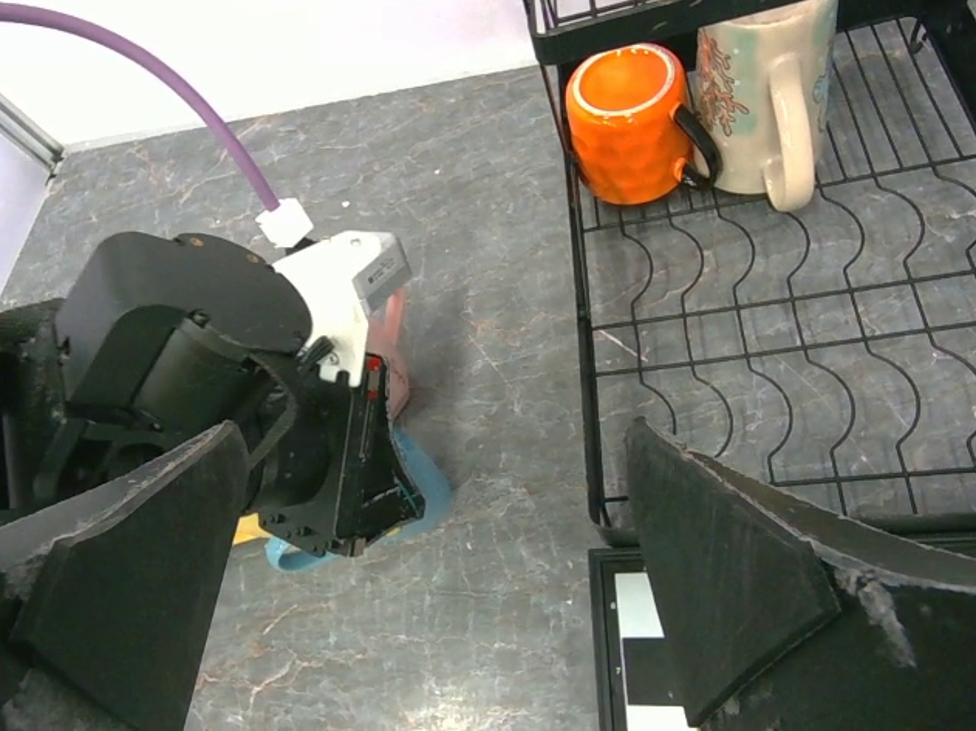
> Hit the tall cream mug located at x=764, y=51 sideways toward the nearest side edge of the frame. Which way is that, right or left? Format: JSON
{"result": "right"}
> Could a small rightward step, from the camera's view, help line the gripper up with the tall cream mug located at x=764, y=51? Format: JSON
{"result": "yes"}
